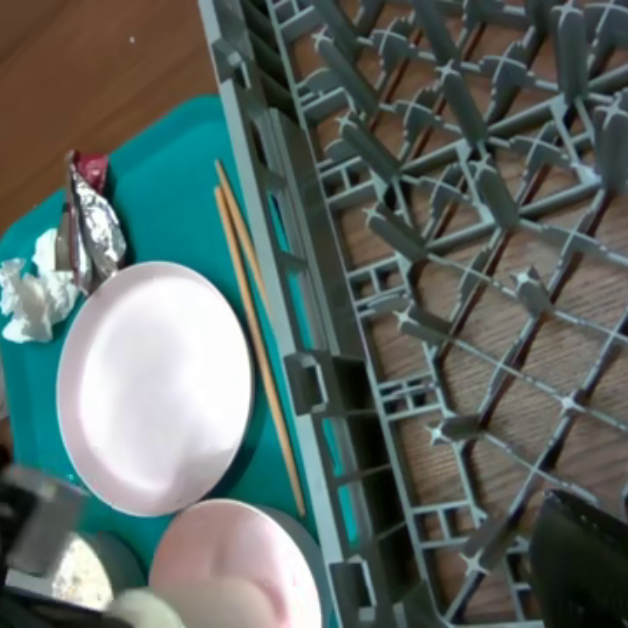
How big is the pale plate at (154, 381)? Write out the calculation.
True size ≈ 18.9 cm
Opposite edges: (154, 262), (154, 515)
Size in pixels = 515 − 262 = 253 px
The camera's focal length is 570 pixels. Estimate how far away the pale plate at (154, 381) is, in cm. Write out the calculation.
Depth = focal length × true size ÷ size in pixels = 570 × 18.9 ÷ 253 = 42.6 cm
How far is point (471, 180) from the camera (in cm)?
32.1
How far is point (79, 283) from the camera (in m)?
0.441
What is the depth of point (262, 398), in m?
0.388
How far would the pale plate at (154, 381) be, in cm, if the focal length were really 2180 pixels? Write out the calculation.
Depth = focal length × true size ÷ size in pixels = 2180 × 18.9 ÷ 253 = 162.9 cm
